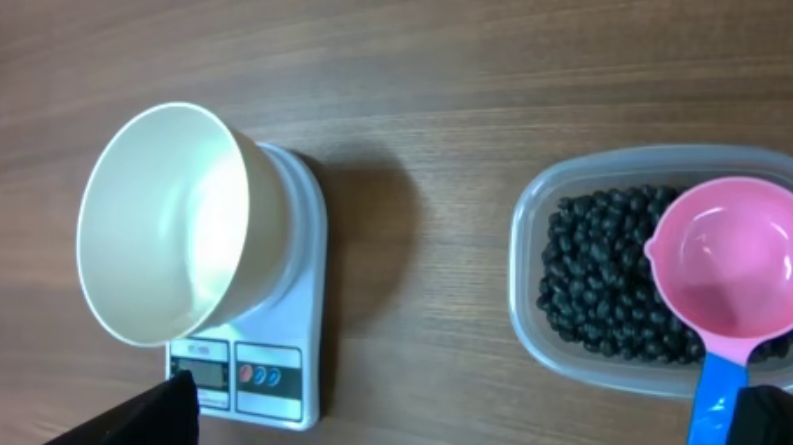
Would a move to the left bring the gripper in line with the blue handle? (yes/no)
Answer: no
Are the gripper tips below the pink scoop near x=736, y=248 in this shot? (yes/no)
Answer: Yes.
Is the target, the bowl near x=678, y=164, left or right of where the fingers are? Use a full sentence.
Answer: To center on the bowl near x=678, y=164, the arm must translate right.
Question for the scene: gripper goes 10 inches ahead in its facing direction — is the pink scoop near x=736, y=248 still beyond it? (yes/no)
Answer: no
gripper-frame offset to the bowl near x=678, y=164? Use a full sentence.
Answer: It's 4.0 inches right, 1.1 inches down and 7.7 inches forward in the gripper's frame.
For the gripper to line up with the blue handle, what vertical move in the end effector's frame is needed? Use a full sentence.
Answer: Viewed through the wrist-mounted camera, the blue handle is displaced vertically from the gripper's boresight by 4.7 inches down.
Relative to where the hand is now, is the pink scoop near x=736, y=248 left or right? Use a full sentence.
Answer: To center on the pink scoop near x=736, y=248, the arm must translate right.
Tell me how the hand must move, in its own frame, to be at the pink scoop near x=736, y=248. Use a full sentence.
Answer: Move the gripper 4.8 inches right, 2.3 inches down and 6.4 inches forward.
